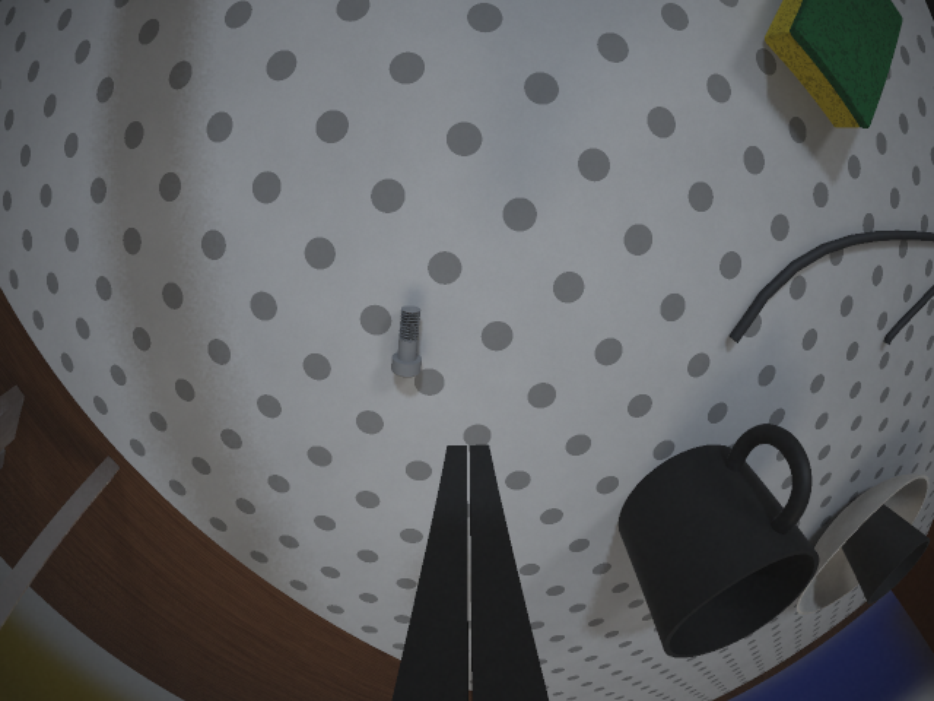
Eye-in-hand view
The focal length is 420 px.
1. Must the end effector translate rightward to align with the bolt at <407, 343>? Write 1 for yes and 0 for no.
0
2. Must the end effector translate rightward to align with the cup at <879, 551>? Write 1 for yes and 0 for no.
1
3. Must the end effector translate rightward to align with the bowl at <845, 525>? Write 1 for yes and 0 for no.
1
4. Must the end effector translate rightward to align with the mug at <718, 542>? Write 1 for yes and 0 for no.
1
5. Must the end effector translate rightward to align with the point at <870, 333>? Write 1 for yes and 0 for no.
1
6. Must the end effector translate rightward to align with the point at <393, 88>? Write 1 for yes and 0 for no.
0
